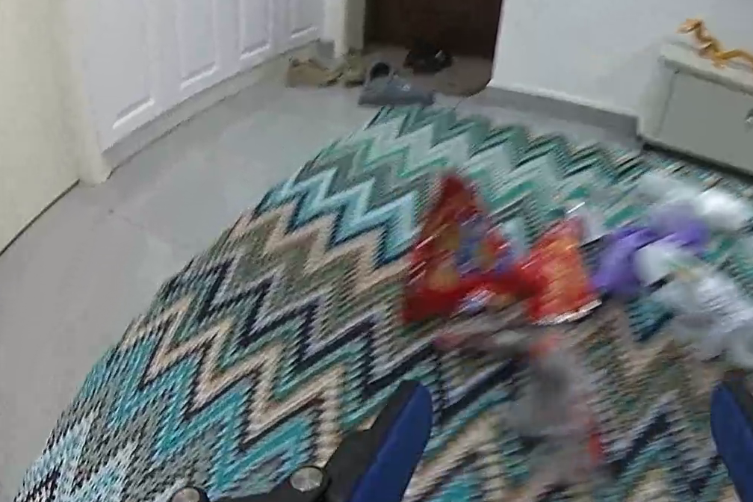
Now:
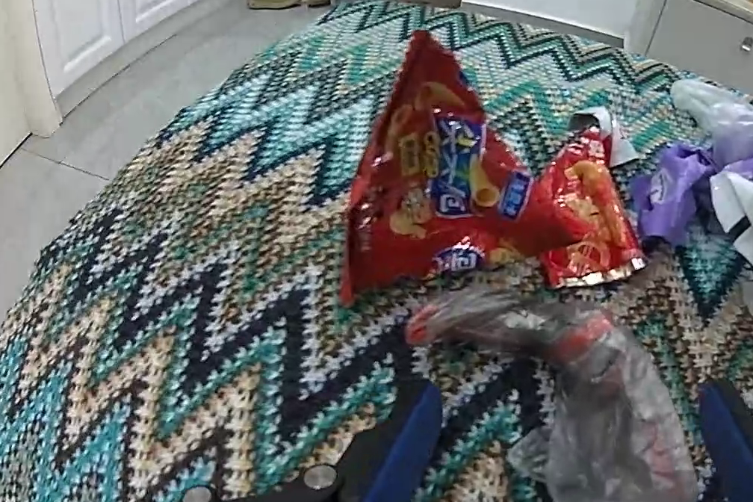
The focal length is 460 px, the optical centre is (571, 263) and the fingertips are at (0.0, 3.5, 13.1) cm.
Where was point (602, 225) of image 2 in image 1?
[568, 282]
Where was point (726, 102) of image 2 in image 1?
[679, 189]
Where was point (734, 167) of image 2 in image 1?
[663, 241]
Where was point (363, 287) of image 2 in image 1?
[415, 317]
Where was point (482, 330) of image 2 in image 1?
[488, 340]
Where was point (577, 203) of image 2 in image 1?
[552, 269]
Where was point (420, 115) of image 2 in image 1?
[449, 215]
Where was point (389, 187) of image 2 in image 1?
[431, 257]
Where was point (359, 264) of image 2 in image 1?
[411, 303]
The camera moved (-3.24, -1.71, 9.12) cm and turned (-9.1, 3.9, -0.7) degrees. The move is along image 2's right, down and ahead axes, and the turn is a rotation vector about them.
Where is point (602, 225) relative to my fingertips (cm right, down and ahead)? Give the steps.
In image 1: (568, 282)
Lens distortion: small
Corrected for the turn = (568, 282) rotated by (9.1, -3.9, 0.7) degrees = (537, 208)
Parallax in x = 537 - 602 = -65 px
Pixels from centre = 537 - 571 = -34 px
Depth = (focal length × move right - pixels from centre × move ahead) / parallax = (460 × (-3.24) - (-34) × 9.12) / (-65) = (-1490.4 - (-310.08)) / (-65) = -1180.32 / (-65) = 18.2 cm
Right of the camera = (x - centre x) × depth / focal length = (602 - 571) × 18.2 / 460 = 1.2 cm
Down from the camera = (y - centre y) × depth / focal length = (225 - 263) × 18.2 / 460 = -1.5 cm
Offset = (right, down, depth) - fingertips = (1.2, -1.5, 18.2) - (0.0, 3.5, 13.1) = (1.2, -5.0, 5.1) cm
Between the fingers? no
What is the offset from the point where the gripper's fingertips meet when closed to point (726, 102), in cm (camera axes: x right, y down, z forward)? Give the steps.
In image 1: (679, 189)
Lens distortion: too large to triangulate
Depth by eye ≈ 26.4 cm
Right of the camera ≈ 9.7 cm
Down from the camera ≈ -10.1 cm
Offset = (right, down, depth) - fingertips = (9.7, -10.1, 26.4) - (0.0, 3.5, 13.1) = (9.7, -13.6, 13.3) cm
Between the fingers? no
